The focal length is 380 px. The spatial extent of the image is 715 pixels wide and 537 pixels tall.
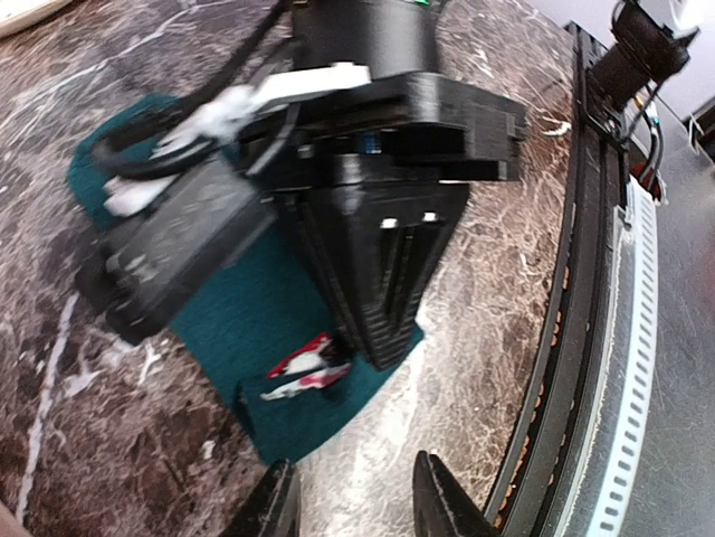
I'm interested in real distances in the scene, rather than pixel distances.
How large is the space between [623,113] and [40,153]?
0.56 m

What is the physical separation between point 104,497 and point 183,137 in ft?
0.50

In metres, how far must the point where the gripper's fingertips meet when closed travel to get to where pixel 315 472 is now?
0.08

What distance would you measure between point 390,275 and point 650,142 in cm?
44.1

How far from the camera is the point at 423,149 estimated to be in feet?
0.35

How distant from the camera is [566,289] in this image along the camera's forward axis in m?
0.23

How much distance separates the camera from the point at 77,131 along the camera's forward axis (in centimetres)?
17.8

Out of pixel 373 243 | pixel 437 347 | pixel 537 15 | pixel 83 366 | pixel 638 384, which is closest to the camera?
pixel 373 243

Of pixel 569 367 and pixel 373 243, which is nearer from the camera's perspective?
pixel 373 243

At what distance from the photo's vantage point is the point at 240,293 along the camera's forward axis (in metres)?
0.17

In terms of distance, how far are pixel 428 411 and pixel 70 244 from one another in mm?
197

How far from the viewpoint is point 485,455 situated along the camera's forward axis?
17.7 cm

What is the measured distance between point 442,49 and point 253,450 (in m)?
0.34

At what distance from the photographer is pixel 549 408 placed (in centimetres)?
19.6

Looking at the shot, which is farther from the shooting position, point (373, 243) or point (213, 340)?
point (213, 340)

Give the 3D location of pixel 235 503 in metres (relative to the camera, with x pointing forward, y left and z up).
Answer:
(0.139, 0.049, -0.100)

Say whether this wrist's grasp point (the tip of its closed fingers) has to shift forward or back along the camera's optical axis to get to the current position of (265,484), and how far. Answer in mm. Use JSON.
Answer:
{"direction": "back", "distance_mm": 17}

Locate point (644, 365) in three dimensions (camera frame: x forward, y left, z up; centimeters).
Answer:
(22.7, -22.6, -7.3)

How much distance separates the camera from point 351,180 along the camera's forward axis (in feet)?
0.34

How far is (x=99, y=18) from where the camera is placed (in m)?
0.21

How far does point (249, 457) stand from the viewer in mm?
149

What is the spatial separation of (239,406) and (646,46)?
1.530 ft

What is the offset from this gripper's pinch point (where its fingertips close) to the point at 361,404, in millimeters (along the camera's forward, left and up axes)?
(61, -3, -3)

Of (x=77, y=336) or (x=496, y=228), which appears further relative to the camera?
(x=496, y=228)

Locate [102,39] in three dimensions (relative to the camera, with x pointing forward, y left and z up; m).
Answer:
(0.206, 0.181, 0.169)

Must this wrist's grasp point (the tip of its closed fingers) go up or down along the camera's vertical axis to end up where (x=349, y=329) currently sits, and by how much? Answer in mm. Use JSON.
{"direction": "up", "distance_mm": 29}

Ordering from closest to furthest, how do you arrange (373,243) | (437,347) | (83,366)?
1. (373,243)
2. (83,366)
3. (437,347)
